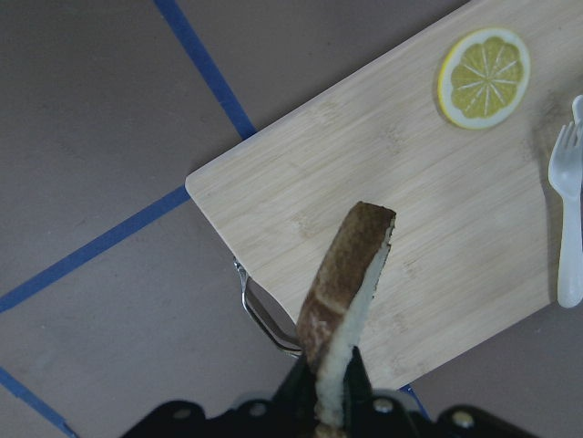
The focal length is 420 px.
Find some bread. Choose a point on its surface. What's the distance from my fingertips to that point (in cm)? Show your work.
Where the fingertips would meet: at (325, 374), depth ≈ 16.0 cm
Bread: at (334, 309), depth ≈ 14.2 cm
Ahead = object depth − fingertip depth = 14.2 − 16.0 = -1.8 cm
Right of the fingertips ≈ 0.2 cm
Down from the fingertips ≈ -2.9 cm
Straight-line distance = √(ahead² + right² + down²) = √((-1.8)² + 0.2² + (-2.9)²) = 3.4 cm
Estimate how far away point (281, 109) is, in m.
0.257
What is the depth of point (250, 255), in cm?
27.4
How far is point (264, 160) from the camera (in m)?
0.252
